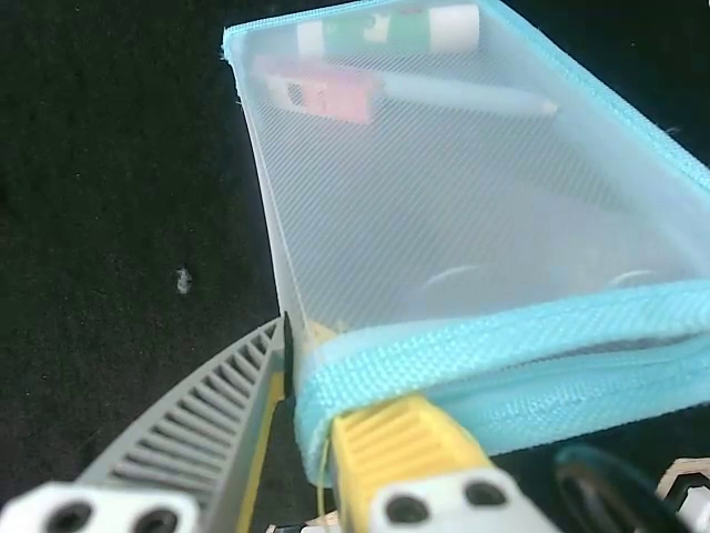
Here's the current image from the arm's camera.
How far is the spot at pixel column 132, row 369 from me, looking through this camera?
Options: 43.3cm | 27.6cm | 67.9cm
27.6cm
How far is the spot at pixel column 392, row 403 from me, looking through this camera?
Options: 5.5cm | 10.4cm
10.4cm
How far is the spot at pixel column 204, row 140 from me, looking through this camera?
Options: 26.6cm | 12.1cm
26.6cm
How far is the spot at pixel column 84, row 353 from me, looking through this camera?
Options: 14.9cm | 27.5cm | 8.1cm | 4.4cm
27.5cm
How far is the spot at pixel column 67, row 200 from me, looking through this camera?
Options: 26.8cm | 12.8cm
26.8cm
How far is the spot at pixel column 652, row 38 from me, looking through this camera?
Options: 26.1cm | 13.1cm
26.1cm
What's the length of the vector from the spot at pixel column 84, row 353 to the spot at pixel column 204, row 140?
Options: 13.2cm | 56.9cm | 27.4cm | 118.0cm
13.2cm
